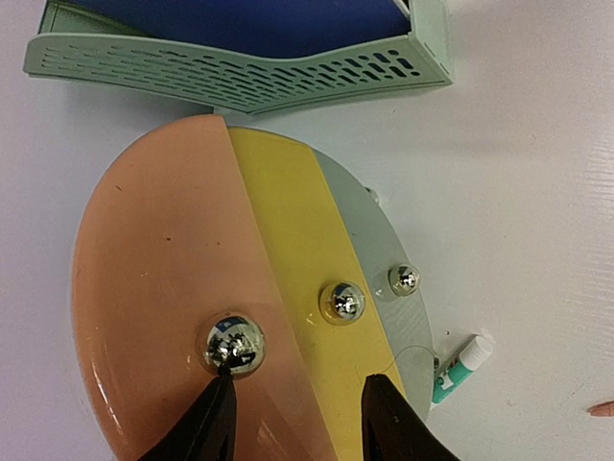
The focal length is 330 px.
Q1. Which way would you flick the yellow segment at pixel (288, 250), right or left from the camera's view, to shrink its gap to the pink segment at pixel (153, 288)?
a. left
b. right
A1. a.

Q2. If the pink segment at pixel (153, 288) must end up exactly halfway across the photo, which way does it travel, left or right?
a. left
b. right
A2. b.

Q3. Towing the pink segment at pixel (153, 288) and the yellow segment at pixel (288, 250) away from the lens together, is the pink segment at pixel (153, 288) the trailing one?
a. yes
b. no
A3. a.

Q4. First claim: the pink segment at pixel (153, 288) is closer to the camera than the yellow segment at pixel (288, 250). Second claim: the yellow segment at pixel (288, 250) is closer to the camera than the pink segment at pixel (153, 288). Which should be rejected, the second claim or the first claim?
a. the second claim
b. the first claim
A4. a.

